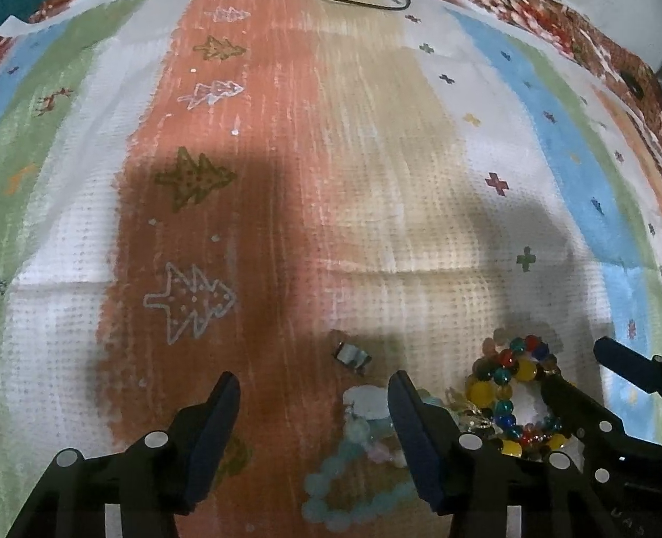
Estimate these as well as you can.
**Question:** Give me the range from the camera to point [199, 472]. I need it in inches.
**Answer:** approximately 2.4 in

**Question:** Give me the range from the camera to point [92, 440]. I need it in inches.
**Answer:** approximately 3.8 in

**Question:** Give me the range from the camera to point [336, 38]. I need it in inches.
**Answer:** approximately 8.9 in

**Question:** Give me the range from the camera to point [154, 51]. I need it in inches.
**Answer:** approximately 7.3 in

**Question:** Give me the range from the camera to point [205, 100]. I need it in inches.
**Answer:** approximately 6.8 in

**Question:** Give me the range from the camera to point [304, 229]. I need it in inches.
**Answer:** approximately 6.1 in

